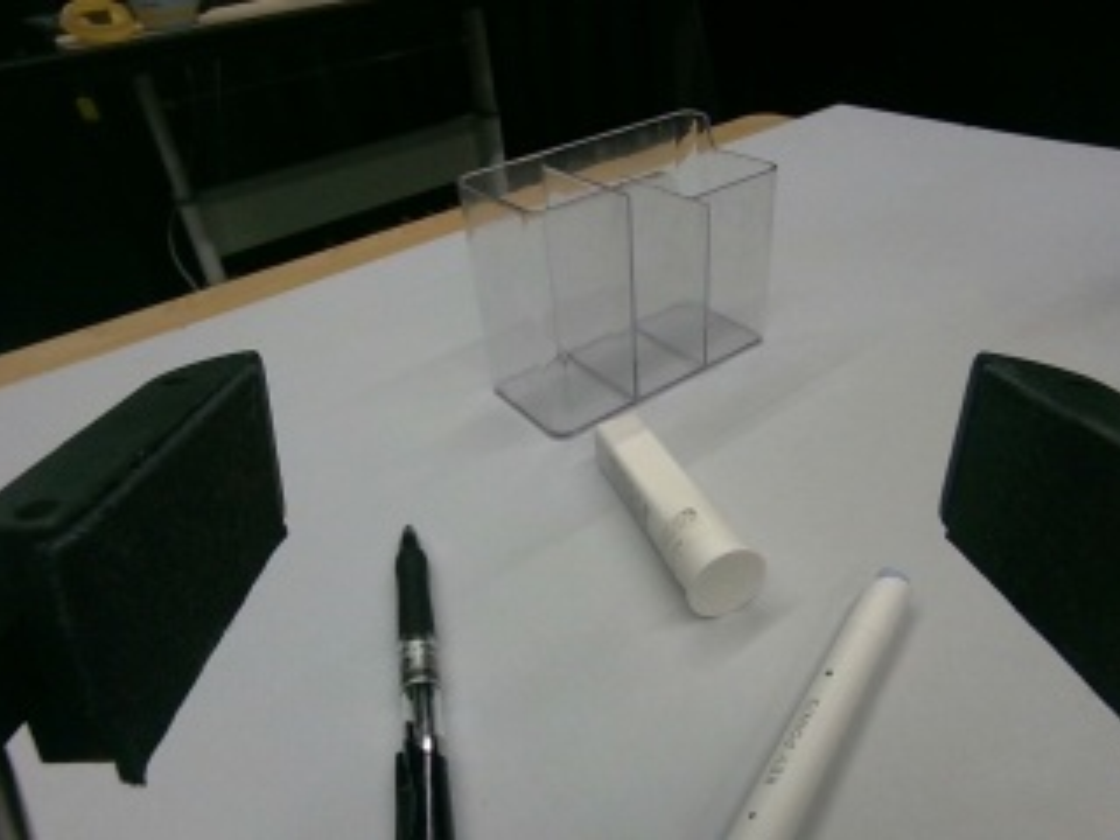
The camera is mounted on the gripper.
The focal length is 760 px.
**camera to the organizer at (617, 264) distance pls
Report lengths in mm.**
302 millimetres

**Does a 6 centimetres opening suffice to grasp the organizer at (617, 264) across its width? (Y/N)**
N

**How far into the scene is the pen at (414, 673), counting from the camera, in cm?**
22.5 centimetres

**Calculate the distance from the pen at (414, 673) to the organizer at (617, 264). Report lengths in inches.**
6.7 inches

